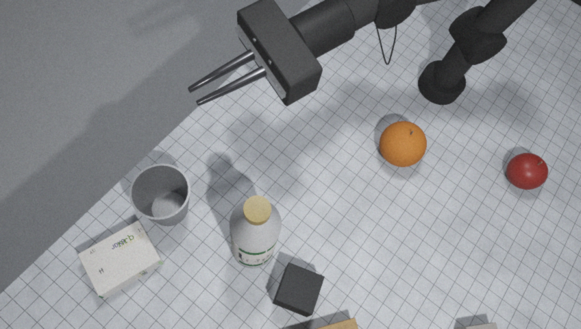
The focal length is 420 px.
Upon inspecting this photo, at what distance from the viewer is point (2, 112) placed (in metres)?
1.399

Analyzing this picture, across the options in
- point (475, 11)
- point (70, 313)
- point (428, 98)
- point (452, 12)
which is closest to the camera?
point (70, 313)

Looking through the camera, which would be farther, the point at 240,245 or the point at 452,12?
the point at 452,12

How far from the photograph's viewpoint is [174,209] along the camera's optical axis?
62.8 cm

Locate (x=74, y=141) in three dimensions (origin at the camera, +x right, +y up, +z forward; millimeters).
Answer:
(-716, 76, 1387)

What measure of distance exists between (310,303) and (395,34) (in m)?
0.537

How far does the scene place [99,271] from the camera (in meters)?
0.556

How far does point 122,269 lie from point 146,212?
80mm

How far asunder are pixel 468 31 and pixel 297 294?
0.456 metres

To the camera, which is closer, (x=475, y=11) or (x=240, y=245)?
(x=240, y=245)

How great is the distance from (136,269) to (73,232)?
0.120 meters

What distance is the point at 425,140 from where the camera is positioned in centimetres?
65.8

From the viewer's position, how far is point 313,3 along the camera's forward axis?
2.702 feet

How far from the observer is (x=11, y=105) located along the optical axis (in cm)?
141.3

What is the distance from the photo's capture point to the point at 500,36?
2.002 feet

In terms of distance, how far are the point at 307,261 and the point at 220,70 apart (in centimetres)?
30.4

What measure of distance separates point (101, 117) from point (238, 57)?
43.04 inches

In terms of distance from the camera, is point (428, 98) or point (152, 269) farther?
point (428, 98)

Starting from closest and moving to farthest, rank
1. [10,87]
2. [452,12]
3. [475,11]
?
1. [475,11]
2. [452,12]
3. [10,87]

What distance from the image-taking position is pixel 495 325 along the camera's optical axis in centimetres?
57.8

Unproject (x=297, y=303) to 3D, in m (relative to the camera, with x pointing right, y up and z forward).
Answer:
(0.009, -0.182, 0.547)

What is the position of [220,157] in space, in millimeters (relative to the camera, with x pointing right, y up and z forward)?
(-113, 12, 673)

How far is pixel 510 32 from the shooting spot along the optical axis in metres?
0.850
